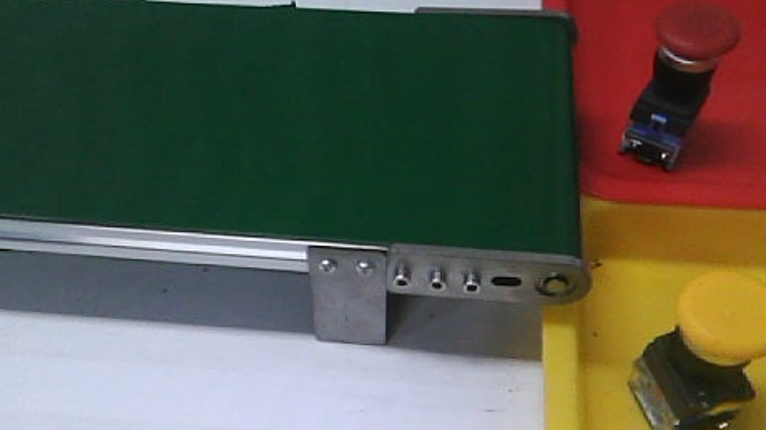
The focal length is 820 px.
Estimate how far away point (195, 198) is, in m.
0.35
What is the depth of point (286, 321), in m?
0.40
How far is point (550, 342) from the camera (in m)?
0.35
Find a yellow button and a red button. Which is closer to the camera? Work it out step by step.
Yellow button: pixel (730, 314), depth ≈ 29.6 cm
Red button: pixel (697, 32), depth ≈ 38.0 cm
Comparison: 29.6 < 38.0
Answer: yellow button
